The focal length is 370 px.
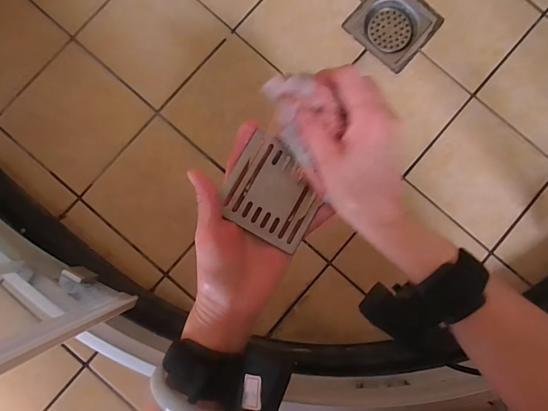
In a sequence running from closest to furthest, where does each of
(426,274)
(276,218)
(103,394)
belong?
(426,274)
(276,218)
(103,394)

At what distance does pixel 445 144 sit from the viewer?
48.9 centimetres

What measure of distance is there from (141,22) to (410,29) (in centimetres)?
36.3

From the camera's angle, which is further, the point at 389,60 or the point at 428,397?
the point at 389,60

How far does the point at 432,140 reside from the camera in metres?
0.49

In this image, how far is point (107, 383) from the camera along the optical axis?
1.535 feet

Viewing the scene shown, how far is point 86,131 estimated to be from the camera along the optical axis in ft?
1.60

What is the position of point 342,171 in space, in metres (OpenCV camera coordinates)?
(0.052, -0.025, 0.275)

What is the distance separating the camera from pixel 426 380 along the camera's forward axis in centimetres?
38.6

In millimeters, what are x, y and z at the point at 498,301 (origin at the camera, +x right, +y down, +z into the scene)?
(152, 65, 246)

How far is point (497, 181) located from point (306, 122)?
1.079ft

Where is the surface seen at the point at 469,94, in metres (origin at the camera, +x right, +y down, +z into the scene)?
(0.263, -0.149, 0.493)

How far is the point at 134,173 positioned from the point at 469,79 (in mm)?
464

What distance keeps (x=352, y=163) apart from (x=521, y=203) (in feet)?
1.10

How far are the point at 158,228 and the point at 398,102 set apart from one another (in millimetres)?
356

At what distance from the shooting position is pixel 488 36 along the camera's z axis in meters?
0.49

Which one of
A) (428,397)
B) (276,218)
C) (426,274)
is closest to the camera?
(426,274)

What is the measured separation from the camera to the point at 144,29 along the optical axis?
49.3 centimetres

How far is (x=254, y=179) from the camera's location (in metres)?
0.31

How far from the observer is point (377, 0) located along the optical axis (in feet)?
1.66

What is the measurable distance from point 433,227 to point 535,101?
21.4cm

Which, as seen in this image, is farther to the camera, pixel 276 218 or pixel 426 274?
pixel 276 218

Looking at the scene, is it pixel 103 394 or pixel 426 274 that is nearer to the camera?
pixel 426 274
